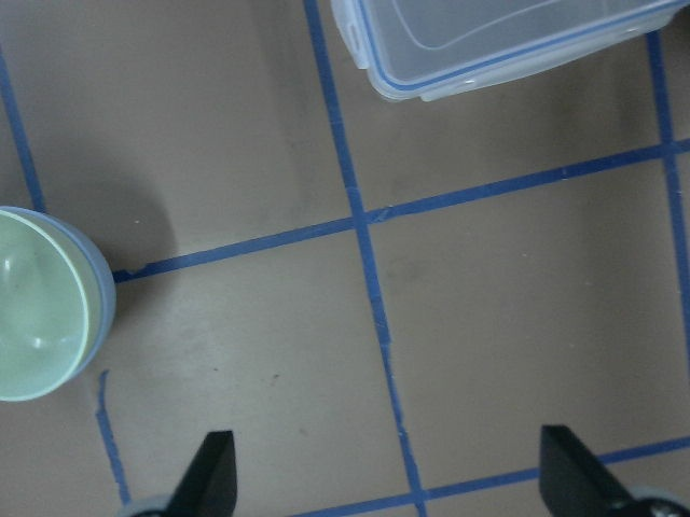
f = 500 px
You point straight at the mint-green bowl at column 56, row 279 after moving 244 mm left and 15 mm up.
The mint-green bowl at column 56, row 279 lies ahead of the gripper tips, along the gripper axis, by 240 mm.
